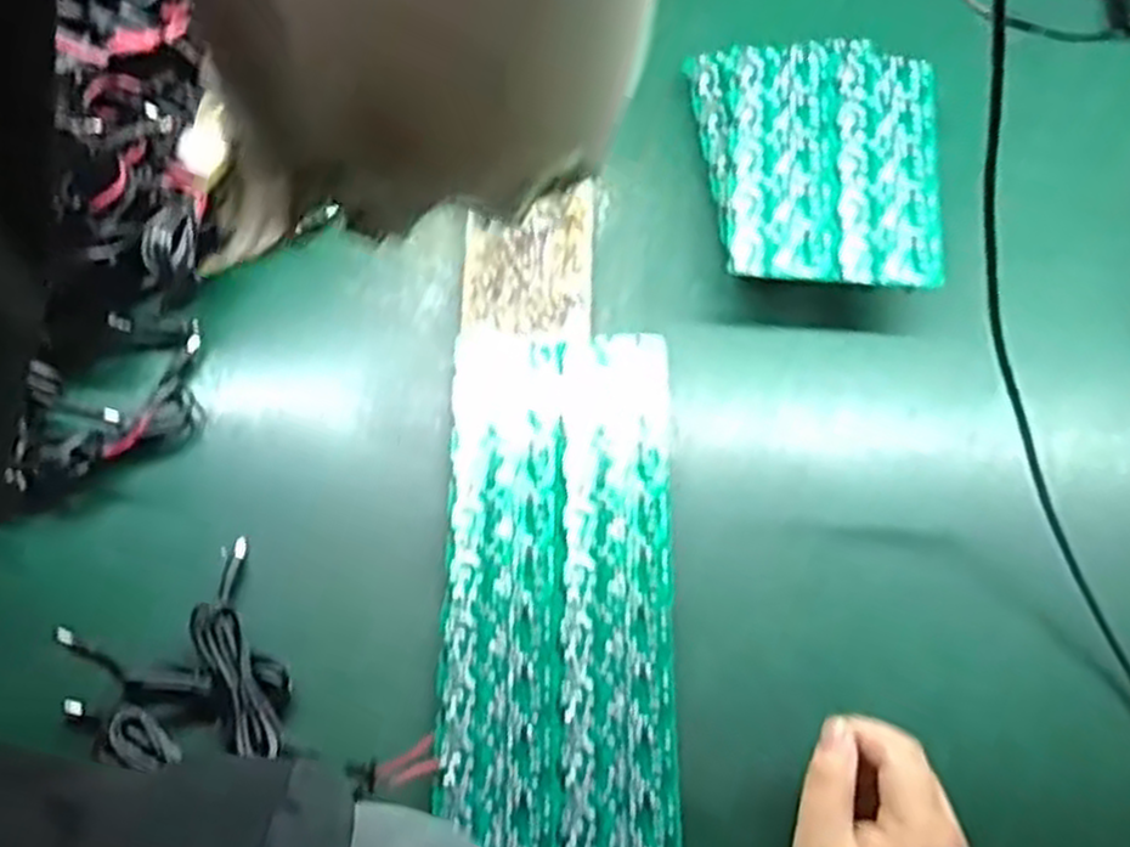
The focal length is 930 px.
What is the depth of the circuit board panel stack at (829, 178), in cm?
60.3
